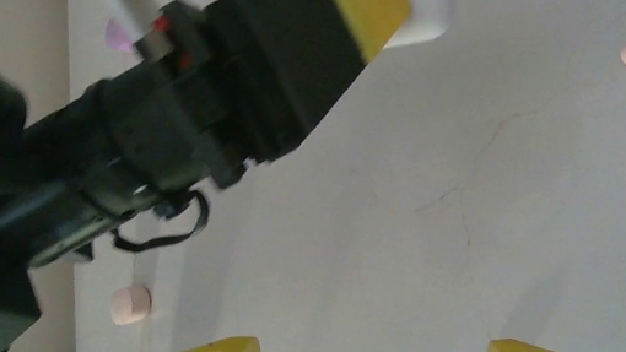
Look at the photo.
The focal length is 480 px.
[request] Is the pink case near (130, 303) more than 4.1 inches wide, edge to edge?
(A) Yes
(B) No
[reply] (B)
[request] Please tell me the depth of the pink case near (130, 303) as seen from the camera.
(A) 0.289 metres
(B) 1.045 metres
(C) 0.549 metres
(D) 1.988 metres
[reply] (C)
